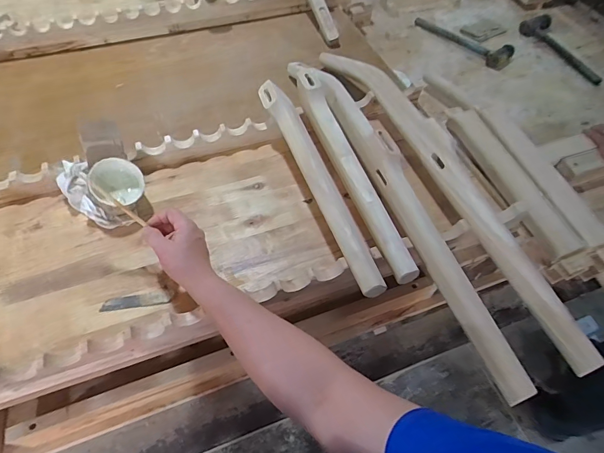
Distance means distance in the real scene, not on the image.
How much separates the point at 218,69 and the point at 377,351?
2.381ft

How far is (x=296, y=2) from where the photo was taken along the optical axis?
3.247 feet

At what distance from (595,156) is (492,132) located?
0.421 meters

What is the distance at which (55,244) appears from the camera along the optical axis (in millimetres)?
592

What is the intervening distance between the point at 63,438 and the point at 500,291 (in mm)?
792

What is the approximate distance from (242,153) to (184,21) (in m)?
0.484

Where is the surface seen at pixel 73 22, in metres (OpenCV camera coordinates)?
(-0.530, -0.475, 0.875)

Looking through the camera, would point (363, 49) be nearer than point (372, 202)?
No

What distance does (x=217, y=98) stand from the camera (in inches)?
32.80

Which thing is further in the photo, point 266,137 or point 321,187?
point 266,137

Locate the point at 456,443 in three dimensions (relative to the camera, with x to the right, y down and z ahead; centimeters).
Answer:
(11.4, 16.1, 27.9)

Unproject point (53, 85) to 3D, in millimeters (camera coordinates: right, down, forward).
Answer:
(-551, -312, 834)

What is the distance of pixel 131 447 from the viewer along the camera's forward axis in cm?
61.4

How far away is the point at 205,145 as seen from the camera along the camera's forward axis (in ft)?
2.227

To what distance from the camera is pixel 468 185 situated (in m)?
0.579

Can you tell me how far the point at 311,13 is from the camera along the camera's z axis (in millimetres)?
994

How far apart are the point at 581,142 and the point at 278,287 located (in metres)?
0.884

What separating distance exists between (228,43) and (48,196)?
57.0 centimetres

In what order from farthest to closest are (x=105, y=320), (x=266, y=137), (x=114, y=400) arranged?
(x=266, y=137) > (x=114, y=400) > (x=105, y=320)

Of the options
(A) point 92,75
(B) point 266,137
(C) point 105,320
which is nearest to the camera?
(C) point 105,320

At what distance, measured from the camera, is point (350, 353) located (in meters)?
0.677

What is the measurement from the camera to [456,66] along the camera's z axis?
1095 millimetres

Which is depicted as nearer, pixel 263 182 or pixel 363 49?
pixel 263 182
